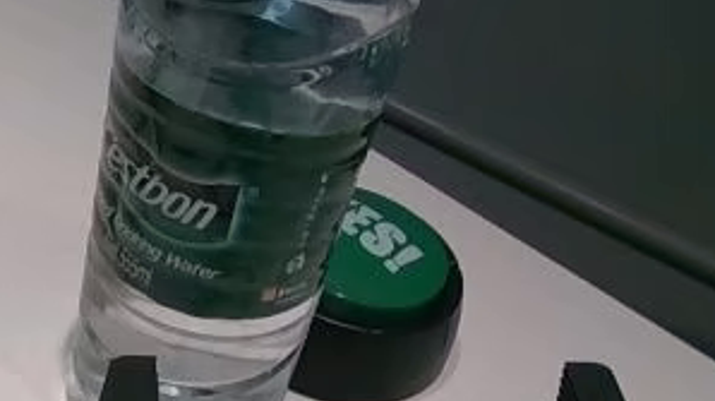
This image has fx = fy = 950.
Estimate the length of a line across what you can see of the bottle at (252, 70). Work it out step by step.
Actual size ~ 5.5 cm
Endpoints: (119, 37), (382, 103)
Size in the image = sqrt((382 - 119)**2 + (103 - 37)**2) = 271 px
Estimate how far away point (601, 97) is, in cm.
69.7
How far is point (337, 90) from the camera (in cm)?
18.5
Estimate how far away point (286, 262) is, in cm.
21.6
